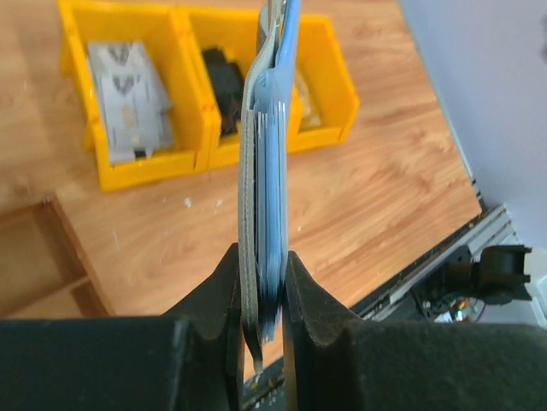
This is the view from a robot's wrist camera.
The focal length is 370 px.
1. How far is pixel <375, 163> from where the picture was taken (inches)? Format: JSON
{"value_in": 25.5}
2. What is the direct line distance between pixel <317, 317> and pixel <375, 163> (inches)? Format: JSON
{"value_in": 23.6}
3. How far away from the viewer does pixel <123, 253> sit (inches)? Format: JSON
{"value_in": 15.6}
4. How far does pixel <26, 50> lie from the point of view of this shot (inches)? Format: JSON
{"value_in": 15.2}
